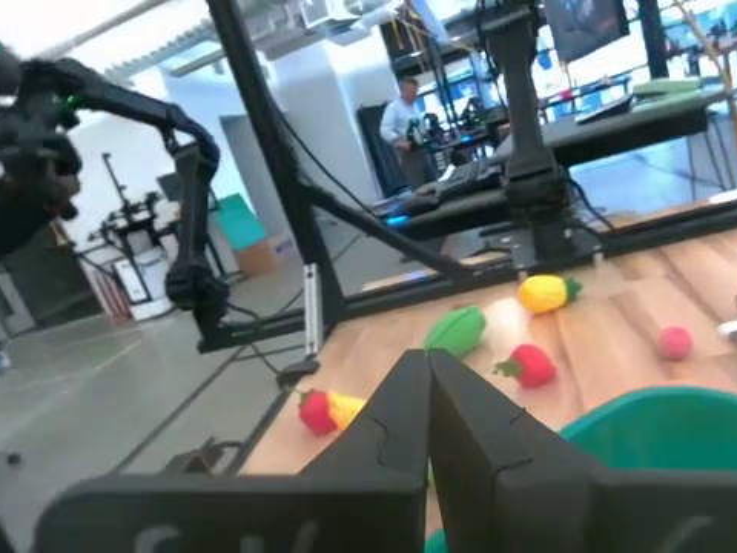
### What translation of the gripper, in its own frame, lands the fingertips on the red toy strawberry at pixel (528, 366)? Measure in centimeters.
right by 12.5 centimeters, then down by 18.3 centimeters, then forward by 31.1 centimeters

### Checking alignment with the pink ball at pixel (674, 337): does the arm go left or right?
right

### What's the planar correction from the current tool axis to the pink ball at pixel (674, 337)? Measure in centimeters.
right by 24.6 centimeters, then down by 14.5 centimeters

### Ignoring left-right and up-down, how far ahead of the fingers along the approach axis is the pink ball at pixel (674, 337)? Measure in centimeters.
around 29.5 centimeters

